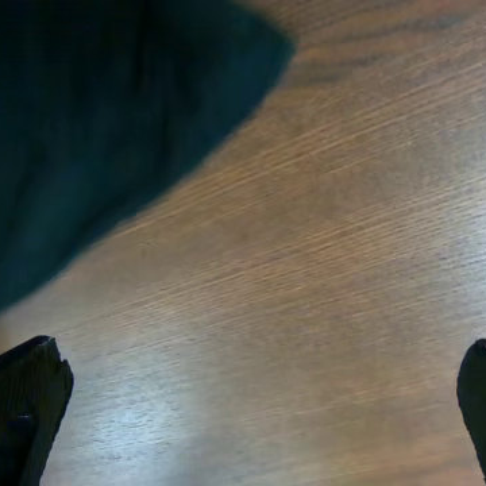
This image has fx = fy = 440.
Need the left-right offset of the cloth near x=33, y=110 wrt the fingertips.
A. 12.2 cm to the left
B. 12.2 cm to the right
A. 12.2 cm to the left
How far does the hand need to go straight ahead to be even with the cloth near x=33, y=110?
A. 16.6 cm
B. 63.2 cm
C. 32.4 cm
A. 16.6 cm
